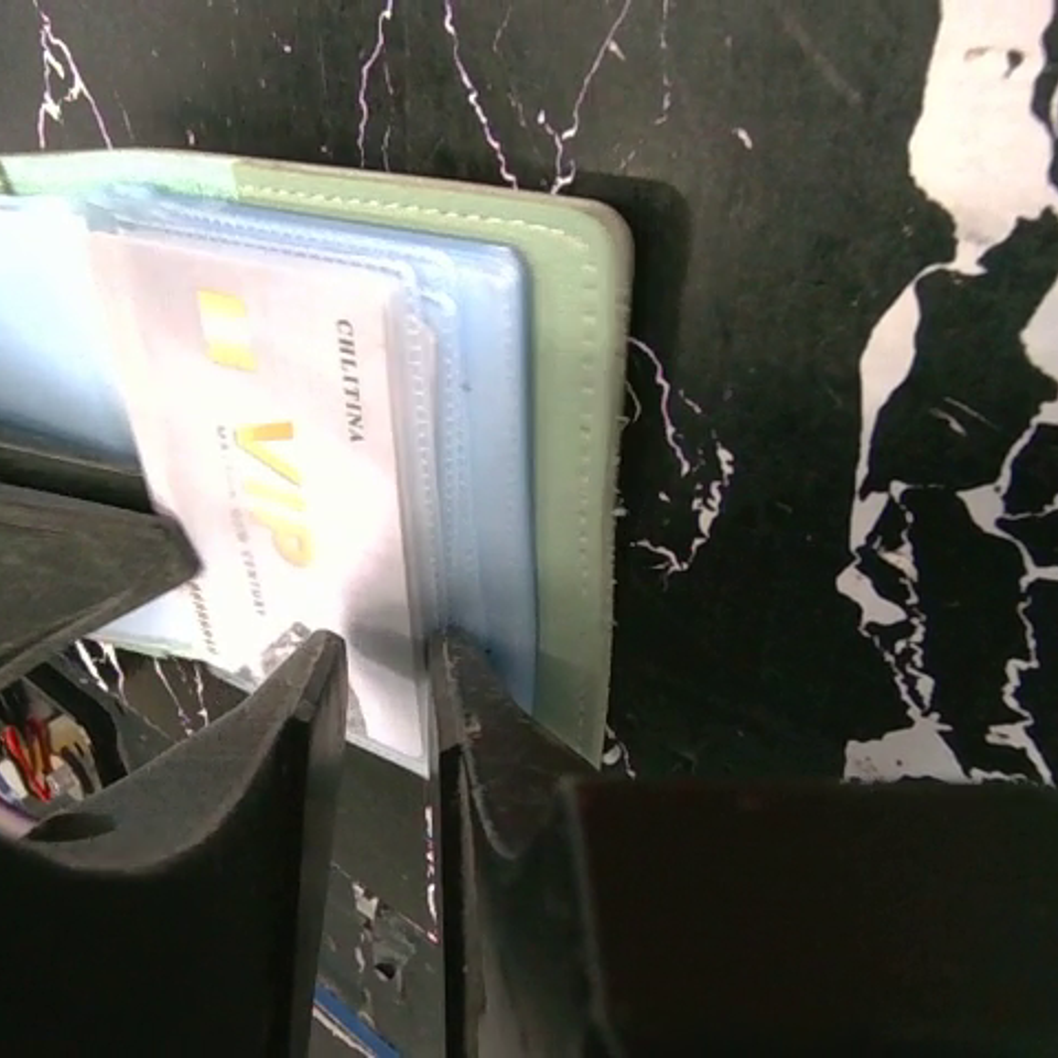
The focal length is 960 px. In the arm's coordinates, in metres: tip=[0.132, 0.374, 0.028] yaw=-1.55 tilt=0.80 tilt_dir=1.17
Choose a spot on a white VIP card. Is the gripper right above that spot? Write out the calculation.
White VIP card: at (256, 331)
Spot straight below the gripper: (398, 640)
Offset right in the image: about -0.024 m
Offset up in the image: about 0.047 m
Image right, in the arm's axes = (cos(yaw), sin(yaw)) = (cos(-1.55), sin(-1.55)) = (0.021, -1.000)
Image up, in the arm's axes = (-sin(yaw), cos(yaw)) = (1.000, 0.021)
Move = offset right * image right + offset up * image up = -0.024 * (0.021, -1.000) + 0.047 * (1.000, 0.021) = (0.046, 0.025) m
Goal = tip + move = (0.132, 0.374) + (0.046, 0.025) = (0.178, 0.399) m
Distance to move = sqrt(0.046^2 + 0.025^2) = 0.052 m
Lined up (within 0.02 m)? 0.052 >= 0.02, so no
